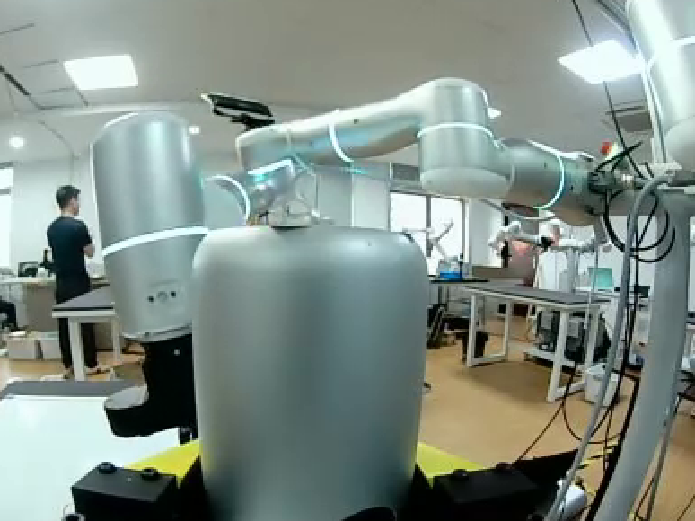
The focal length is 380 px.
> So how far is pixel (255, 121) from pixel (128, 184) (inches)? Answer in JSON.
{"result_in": 56.3}
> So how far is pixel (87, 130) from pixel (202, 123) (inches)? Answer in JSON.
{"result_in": 56.6}
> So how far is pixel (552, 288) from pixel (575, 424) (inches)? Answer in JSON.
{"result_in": 151.3}
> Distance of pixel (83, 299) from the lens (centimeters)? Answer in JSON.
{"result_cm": 171.7}
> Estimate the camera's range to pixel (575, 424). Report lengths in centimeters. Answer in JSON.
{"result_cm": 200.8}
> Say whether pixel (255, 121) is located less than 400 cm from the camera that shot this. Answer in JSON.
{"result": true}
